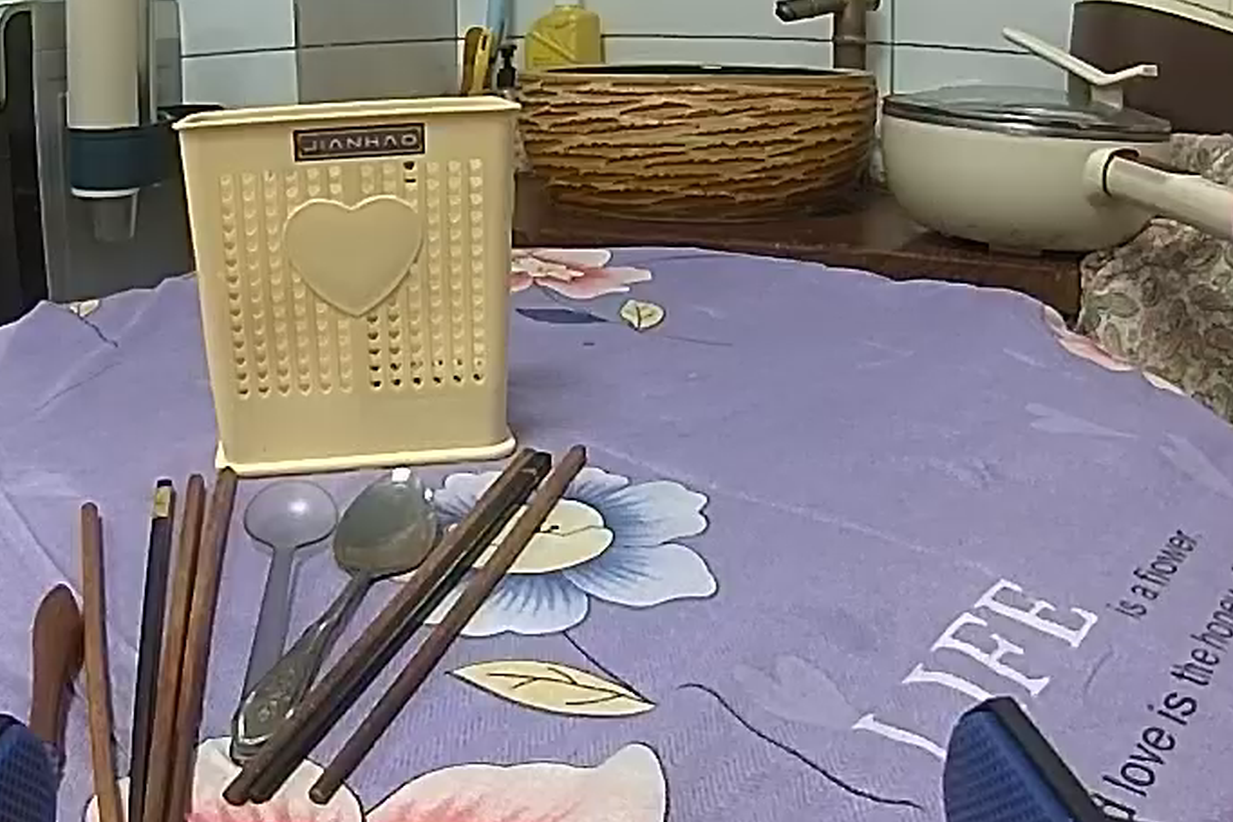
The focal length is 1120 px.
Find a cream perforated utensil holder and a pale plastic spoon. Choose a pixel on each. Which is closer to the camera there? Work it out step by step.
Cream perforated utensil holder: pixel (353, 293), depth ≈ 46.2 cm
Pale plastic spoon: pixel (284, 555), depth ≈ 39.7 cm
Compare the depths: 39.7 < 46.2
Answer: pale plastic spoon
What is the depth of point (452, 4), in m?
1.471
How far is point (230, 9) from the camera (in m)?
1.166
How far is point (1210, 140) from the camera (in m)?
0.851
